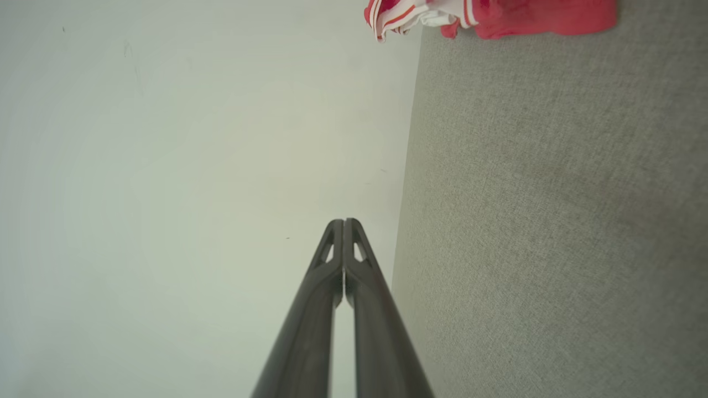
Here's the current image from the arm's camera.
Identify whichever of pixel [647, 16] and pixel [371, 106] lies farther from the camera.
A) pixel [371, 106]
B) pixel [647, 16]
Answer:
A
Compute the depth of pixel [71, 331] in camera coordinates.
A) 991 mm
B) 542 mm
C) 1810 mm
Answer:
B
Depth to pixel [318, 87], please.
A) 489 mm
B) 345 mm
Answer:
A
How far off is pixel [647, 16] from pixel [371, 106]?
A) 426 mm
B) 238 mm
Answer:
A
